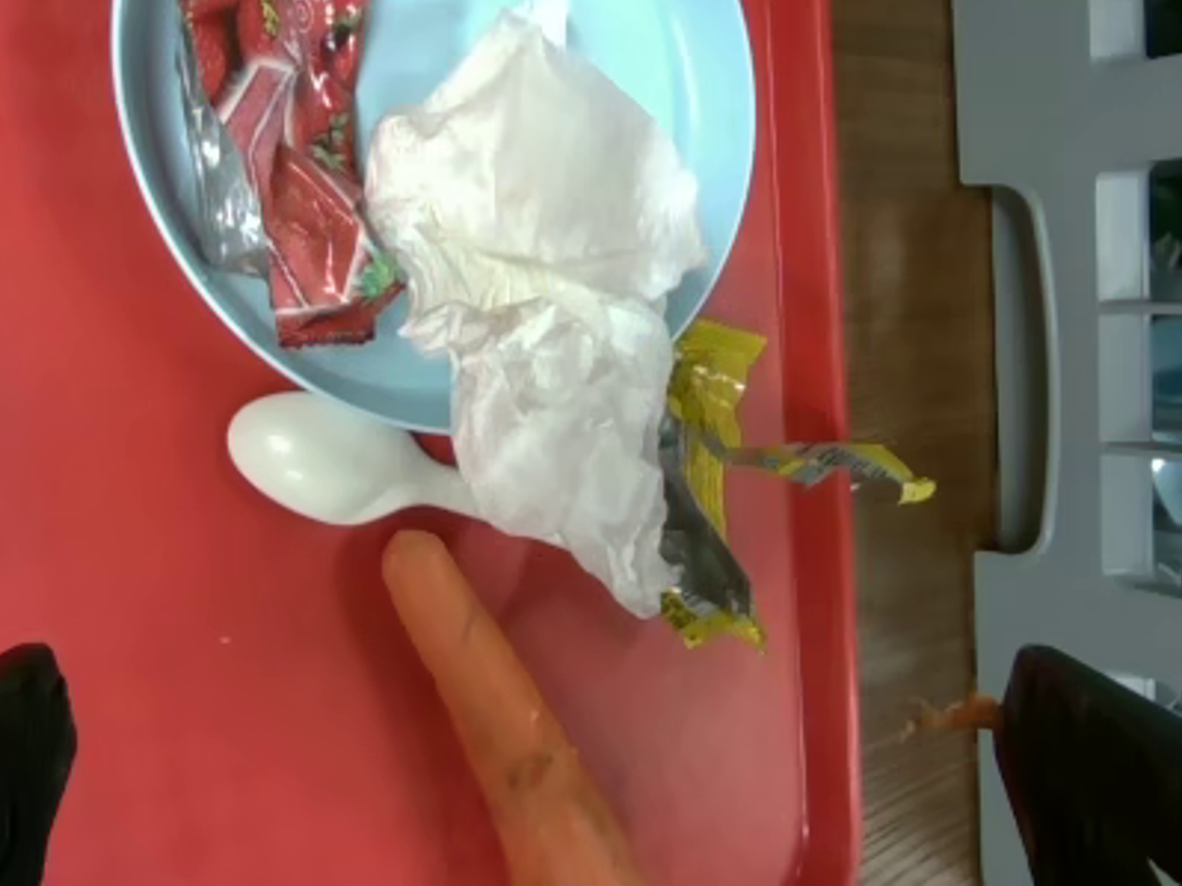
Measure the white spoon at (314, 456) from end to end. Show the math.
Actual size ≈ 6.0 cm
Edge pixels: (232, 422), (434, 506)
Apparent size = √((434 - 232)² + (506 - 422)²) = 219 px
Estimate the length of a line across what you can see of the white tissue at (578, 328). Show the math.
Actual size ≈ 13.2 cm
Edge pixels: (466, 56), (661, 530)
Apparent size = √((661 - 466)² + (530 - 56)²) = 513 px
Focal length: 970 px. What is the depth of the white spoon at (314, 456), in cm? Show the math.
Distance = focal length × actual size / apparent size = 970 × 6.0 / 219 = 26.6 cm
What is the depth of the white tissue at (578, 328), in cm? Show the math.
Distance = focal length × actual size / apparent size = 970 × 13.2 / 513 = 25.0 cm
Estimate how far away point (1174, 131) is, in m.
0.317
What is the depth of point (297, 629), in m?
0.258
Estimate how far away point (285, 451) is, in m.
0.245
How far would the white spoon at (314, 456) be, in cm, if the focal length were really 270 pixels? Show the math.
Distance = focal length × actual size / apparent size = 270 × 6.0 / 219 = 7.4 cm
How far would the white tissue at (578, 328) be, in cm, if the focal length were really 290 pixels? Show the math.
Distance = focal length × actual size / apparent size = 290 × 13.2 / 513 = 7.5 cm
